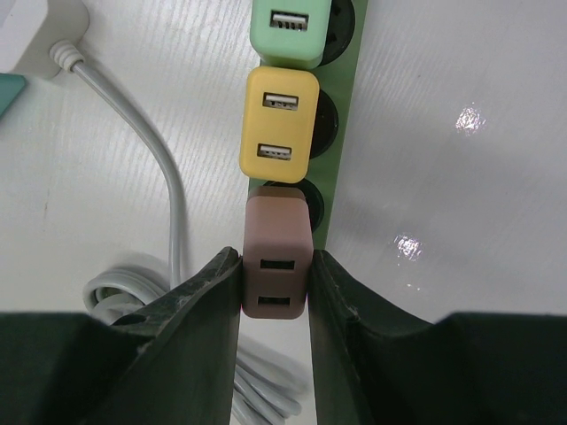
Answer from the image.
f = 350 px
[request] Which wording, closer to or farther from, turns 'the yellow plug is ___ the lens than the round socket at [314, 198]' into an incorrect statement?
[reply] Farther from.
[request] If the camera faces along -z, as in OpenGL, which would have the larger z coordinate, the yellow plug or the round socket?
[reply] The yellow plug.
